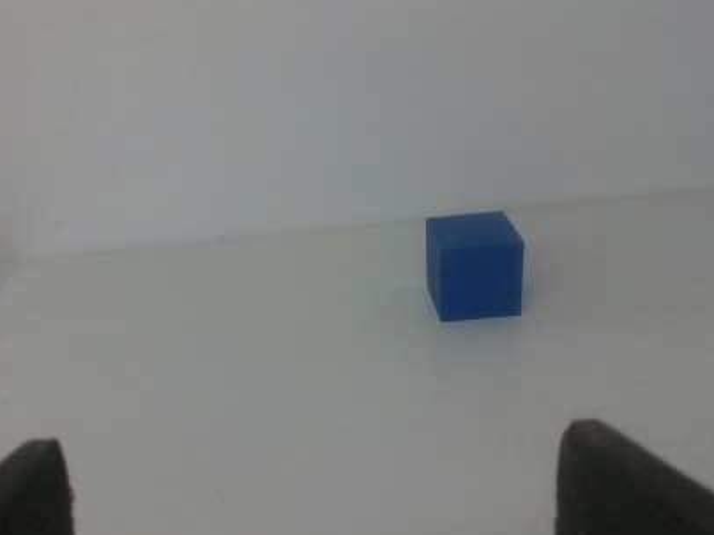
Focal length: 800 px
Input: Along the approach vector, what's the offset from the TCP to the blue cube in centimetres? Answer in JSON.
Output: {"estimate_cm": 35.3}
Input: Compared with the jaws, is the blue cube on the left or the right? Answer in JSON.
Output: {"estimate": "right"}
